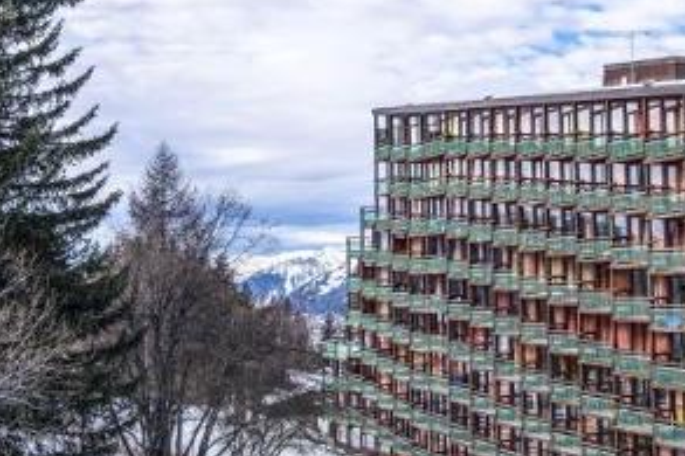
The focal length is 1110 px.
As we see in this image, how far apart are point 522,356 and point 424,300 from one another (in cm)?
966

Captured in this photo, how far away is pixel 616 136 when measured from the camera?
165ft

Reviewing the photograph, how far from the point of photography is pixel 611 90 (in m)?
50.4

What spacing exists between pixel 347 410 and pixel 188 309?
3566cm

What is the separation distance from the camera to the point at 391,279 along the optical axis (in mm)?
70744

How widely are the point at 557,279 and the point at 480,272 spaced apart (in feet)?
21.0

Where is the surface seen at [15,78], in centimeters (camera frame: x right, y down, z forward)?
(-1003, -459, 3422)

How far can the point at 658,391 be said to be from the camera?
4872 cm

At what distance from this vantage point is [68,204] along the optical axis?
35.2 m

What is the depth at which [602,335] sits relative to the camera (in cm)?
5270

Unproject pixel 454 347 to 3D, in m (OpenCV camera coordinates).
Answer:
(6.39, 6.76, 63.39)

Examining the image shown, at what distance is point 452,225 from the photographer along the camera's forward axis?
63331mm

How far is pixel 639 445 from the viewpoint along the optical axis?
4992 centimetres

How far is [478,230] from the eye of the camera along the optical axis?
200ft

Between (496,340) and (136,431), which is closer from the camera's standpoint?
(136,431)

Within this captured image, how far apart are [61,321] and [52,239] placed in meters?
2.49

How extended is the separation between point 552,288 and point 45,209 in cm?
2868

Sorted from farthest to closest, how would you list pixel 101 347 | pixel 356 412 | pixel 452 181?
1. pixel 356 412
2. pixel 452 181
3. pixel 101 347

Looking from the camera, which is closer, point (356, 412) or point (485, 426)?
point (485, 426)

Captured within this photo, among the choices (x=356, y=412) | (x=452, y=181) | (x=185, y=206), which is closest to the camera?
(x=185, y=206)

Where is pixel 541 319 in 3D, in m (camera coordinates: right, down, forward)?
(10.21, 4.67, 57.14)

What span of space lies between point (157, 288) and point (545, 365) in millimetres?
23135

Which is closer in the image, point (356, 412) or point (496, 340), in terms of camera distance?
point (496, 340)
